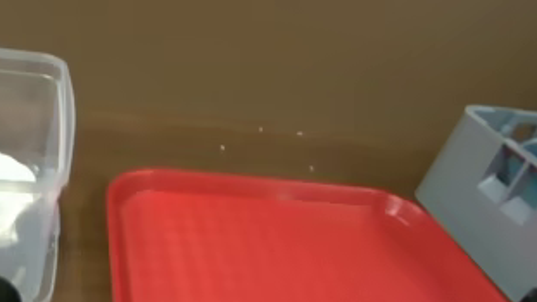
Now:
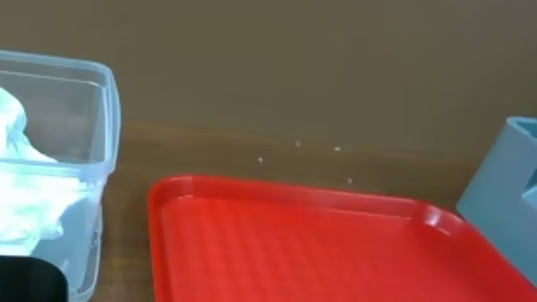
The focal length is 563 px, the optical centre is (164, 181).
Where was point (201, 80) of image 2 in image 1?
[161, 65]
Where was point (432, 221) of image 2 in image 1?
[392, 211]
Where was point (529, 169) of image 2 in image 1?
[485, 160]
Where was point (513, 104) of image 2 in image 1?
[471, 88]
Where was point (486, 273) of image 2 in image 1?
[442, 264]
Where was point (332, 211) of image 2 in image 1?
[293, 202]
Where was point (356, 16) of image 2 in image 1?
[319, 0]
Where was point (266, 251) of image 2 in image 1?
[227, 248]
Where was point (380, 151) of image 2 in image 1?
[342, 135]
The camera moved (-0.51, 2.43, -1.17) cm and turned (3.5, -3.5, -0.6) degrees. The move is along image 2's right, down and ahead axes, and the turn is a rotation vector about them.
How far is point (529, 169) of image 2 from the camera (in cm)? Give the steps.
Match in image 1: (485, 160)
Lens distortion: small
Without the rotation = (485, 160) rotated by (-3.5, 3.5, 0.6) degrees = (532, 198)
Shift in y = 198 - 169 = 29 px
Pixels from centre = 198 - 181 = 17 px
Depth = (focal length * move down - pixels from centre * move ahead) / shift = (563 * 2.43 - 17 * (-1.17)) / 29 = (1368.09 - (-19.89)) / 29 = 1387.98 / 29 = 47.9 cm
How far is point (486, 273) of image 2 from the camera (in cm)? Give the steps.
Match in image 1: (442, 264)
Lens distortion: small
Without the rotation = (442, 264) rotated by (-3.5, 3.5, 0.6) degrees = (489, 306)
Shift in y = 306 - 273 = 33 px
Pixels from centre = 306 - 181 = 125 px
Depth = (focal length * move down - pixels from centre * move ahead) / shift = (563 * 2.43 - 125 * (-1.17)) / 33 = (1368.09 - (-146.25)) / 33 = 1514.34 / 33 = 45.9 cm
